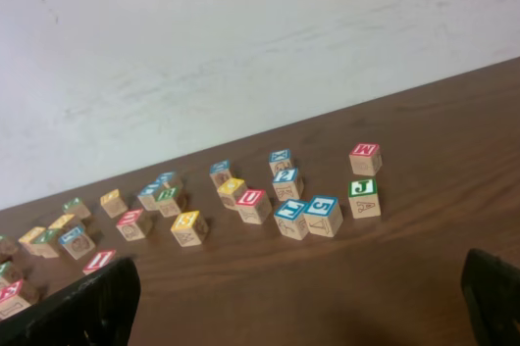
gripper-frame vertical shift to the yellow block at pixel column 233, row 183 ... down 12.6 cm
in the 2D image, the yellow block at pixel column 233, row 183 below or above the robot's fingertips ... above
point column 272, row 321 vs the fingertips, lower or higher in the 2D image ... lower
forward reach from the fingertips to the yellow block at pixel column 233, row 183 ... 30.9 cm
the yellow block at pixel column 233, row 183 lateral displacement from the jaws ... left 8.5 cm
